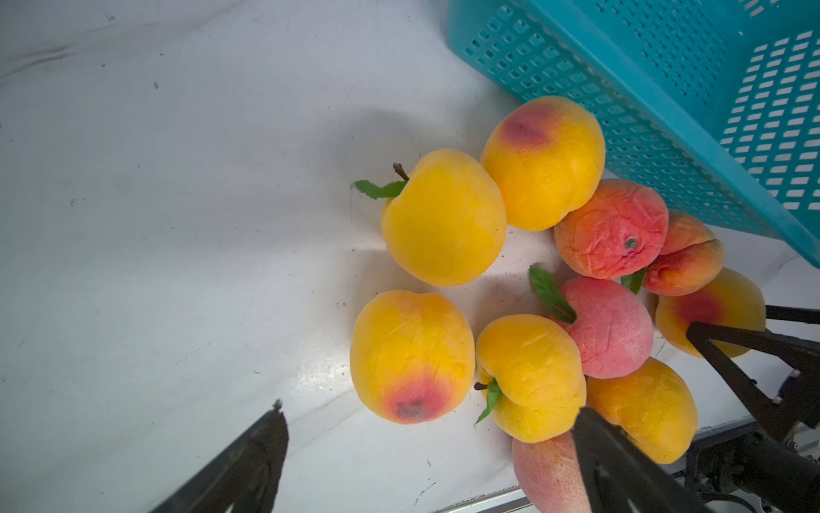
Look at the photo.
Facing the same way as the lens, would the teal basket @ (696, 79) be off to your left or right?
right
If a perception system reported the green leaf @ (542, 282)'s side relative to the gripper in the camera view with left and right swapped by a bug, which side would it report, left or right?
left
If each half of the frame held a separate inventory, which half's inventory, left or right, would contain the green leaf @ (542, 282)?
right
